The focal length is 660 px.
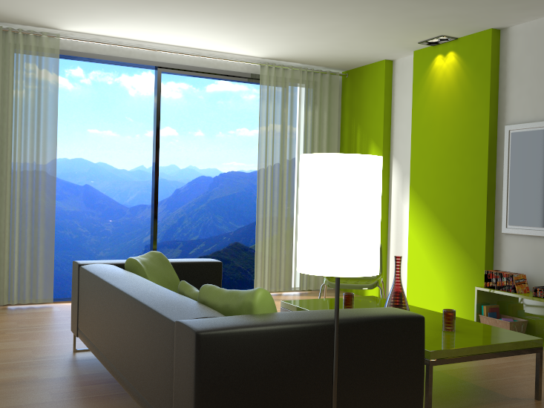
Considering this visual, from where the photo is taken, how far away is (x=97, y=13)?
575cm

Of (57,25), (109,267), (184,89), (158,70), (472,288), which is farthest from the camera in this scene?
(184,89)

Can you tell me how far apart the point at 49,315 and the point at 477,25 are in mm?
4522

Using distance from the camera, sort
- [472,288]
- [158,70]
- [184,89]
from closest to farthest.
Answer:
[472,288] < [158,70] < [184,89]

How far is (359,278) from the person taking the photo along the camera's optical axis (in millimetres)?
5683

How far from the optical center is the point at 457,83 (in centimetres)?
607

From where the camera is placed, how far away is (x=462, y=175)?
236 inches

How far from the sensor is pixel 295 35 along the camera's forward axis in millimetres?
6220

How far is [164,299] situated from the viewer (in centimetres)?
297

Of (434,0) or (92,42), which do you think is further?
(92,42)

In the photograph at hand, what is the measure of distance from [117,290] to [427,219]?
3.84 m

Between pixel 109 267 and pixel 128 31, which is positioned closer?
pixel 109 267

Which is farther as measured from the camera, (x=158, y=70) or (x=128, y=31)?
(x=158, y=70)

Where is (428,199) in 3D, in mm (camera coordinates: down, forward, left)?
(-40, 6415, -1543)

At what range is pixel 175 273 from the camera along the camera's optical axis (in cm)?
452

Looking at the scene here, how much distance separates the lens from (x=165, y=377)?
103 inches

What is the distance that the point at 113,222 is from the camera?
42.5 feet

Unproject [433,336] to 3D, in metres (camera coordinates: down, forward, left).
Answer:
(0.74, 3.63, -0.90)

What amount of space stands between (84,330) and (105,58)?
344 cm

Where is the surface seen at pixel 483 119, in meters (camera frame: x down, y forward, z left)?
(-0.75, 5.75, -1.88)

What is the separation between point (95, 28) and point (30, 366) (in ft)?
11.1

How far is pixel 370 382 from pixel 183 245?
10.9m

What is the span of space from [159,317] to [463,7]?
12.1 feet
